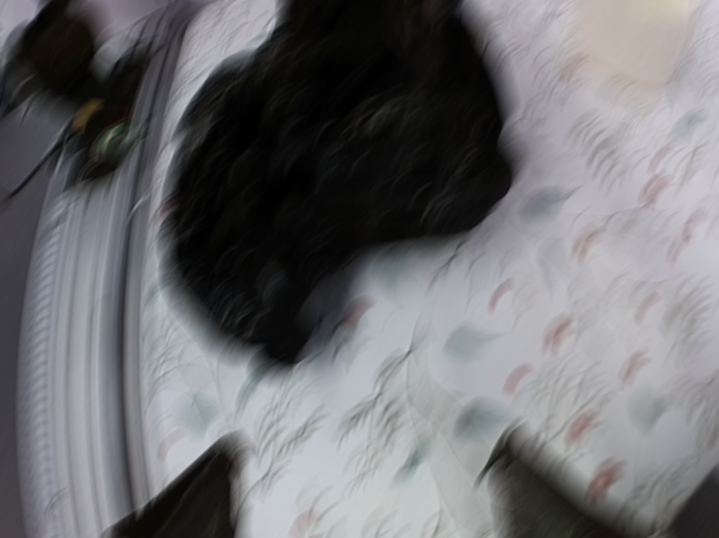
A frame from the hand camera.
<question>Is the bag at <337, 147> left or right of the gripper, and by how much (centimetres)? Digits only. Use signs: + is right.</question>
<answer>-1.1</answer>
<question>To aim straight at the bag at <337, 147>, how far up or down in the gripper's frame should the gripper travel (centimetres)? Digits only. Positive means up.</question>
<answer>6.7</answer>
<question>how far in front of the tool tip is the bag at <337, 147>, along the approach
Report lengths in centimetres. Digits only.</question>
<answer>9.7</answer>
